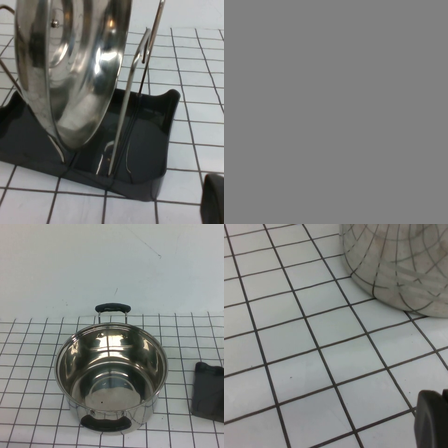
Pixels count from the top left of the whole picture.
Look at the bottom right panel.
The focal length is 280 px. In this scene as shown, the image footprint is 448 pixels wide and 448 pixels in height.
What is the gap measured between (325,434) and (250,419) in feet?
0.20

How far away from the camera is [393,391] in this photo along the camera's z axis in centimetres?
24.5

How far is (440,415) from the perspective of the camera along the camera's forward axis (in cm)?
9.0

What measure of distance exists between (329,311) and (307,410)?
0.11m

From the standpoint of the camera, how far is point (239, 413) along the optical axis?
22.6 cm

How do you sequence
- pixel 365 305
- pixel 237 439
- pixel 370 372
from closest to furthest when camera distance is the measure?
pixel 237 439
pixel 370 372
pixel 365 305

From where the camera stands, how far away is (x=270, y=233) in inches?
14.90

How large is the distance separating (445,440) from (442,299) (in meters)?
0.22

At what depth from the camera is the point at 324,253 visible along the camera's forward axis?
1.177 ft

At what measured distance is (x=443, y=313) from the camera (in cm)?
29.1

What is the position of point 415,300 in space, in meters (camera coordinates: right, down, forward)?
(0.079, -0.035, 0.284)

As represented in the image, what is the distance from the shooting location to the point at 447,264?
247mm

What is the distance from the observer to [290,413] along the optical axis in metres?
0.23

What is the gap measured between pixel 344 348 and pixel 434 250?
116mm

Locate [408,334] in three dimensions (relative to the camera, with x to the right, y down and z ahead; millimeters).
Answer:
(73, -1, 285)

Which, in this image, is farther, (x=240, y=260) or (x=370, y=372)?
(x=240, y=260)
